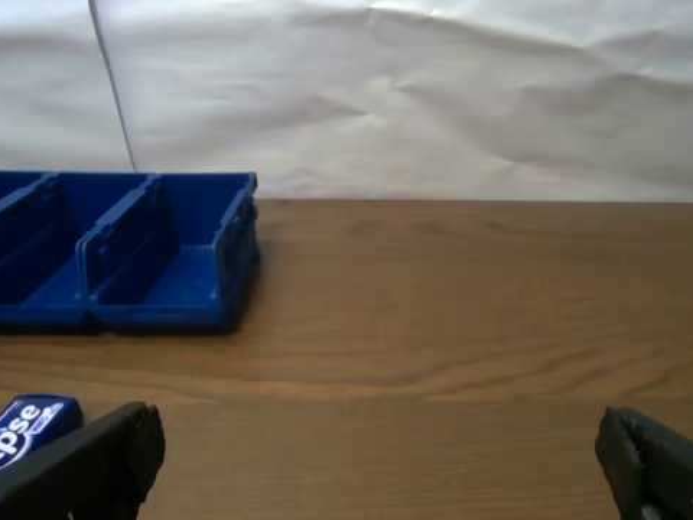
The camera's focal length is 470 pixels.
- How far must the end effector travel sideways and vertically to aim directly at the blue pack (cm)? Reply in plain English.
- Just 19.9 cm to the left and 12.9 cm down.
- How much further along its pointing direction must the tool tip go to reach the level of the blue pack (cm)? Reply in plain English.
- 11.6 cm ahead.
